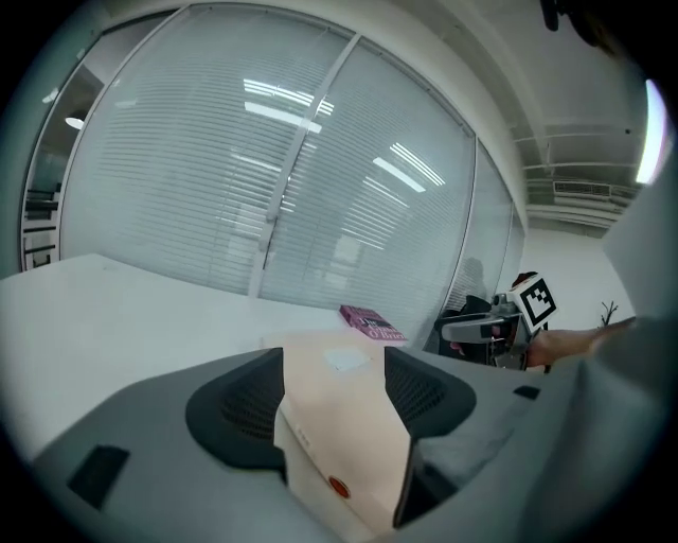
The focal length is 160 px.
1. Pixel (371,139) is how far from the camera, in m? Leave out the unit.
0.567
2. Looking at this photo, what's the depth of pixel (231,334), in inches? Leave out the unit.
12.0
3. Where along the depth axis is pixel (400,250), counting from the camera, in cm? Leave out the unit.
73.6
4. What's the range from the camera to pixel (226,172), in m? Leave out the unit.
0.409
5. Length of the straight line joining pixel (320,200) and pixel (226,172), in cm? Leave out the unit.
34.1
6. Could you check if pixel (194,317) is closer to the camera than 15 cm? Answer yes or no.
no
